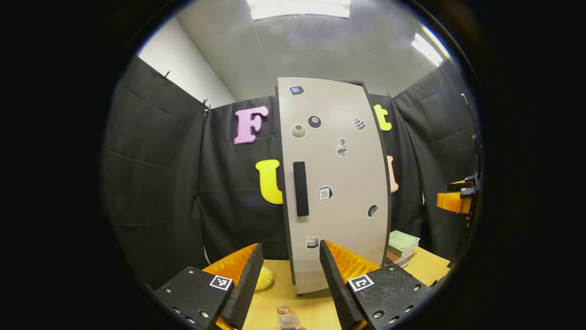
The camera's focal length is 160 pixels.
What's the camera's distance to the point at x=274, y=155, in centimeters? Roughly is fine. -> about 106 cm
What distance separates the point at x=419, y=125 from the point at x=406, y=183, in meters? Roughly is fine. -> about 0.58 m
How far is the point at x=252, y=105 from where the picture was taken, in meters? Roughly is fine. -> about 1.17 m
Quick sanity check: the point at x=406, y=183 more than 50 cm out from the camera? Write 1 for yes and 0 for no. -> 1
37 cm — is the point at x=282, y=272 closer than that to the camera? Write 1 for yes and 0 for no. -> 0
